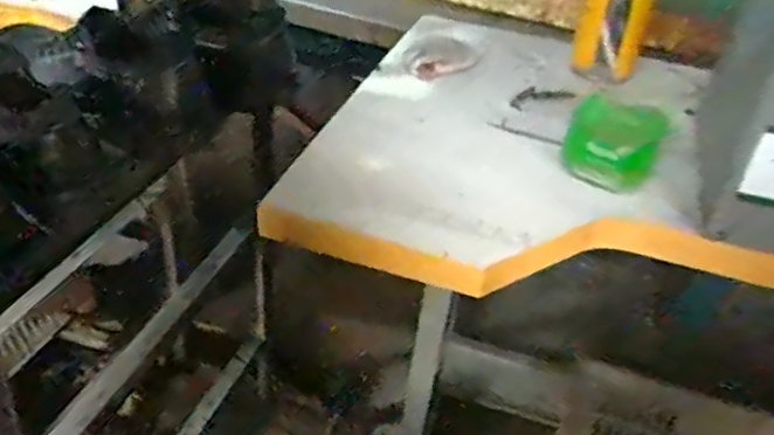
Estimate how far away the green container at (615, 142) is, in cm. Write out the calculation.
Endpoints: (569, 122), (657, 157)
True size ≈ 9.3 cm
Size in the image = sqrt((657 - 569)^2 + (157 - 122)^2) = 95 px
Focal length ≈ 700 px
Depth = focal length * true size / size in the image = 700 * 9.3 / 95 = 68.5 cm
